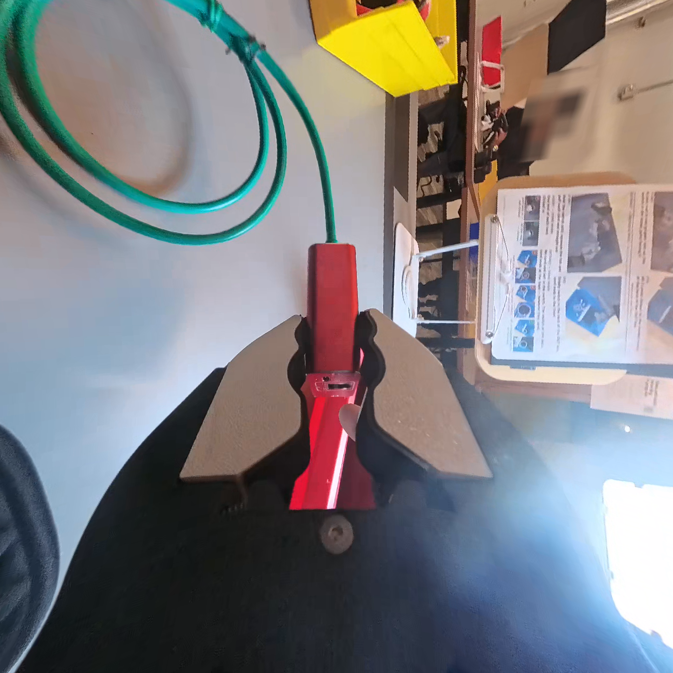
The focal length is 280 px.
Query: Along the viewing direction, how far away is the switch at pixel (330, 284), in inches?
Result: 5.1 inches.
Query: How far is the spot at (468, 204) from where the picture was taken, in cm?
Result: 160.3 centimeters.
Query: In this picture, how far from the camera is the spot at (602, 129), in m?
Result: 3.463 meters.
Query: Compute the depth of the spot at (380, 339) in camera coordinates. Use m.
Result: 0.108 meters.
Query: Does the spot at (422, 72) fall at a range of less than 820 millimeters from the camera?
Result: Yes.
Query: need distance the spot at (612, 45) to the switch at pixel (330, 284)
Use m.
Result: 5.821 meters.
